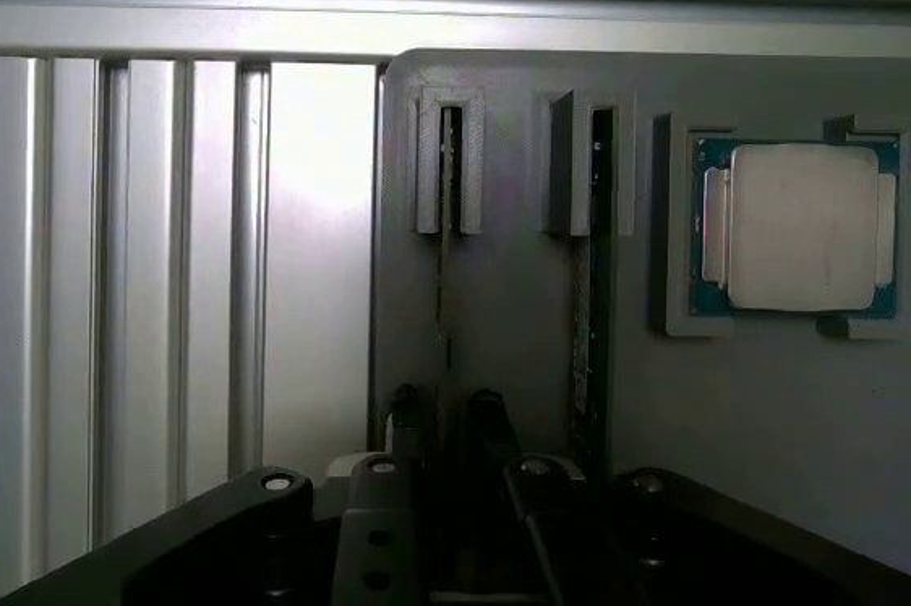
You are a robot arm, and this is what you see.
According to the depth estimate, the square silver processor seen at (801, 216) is 158 mm from the camera.
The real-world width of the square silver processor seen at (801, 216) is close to 48 mm.
